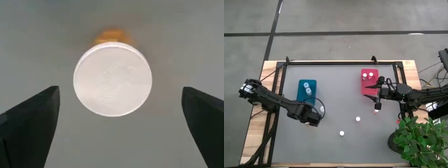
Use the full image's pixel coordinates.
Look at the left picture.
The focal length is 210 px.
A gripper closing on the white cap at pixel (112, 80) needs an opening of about 0.043 metres.
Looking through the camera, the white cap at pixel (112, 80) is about 0.112 metres away.
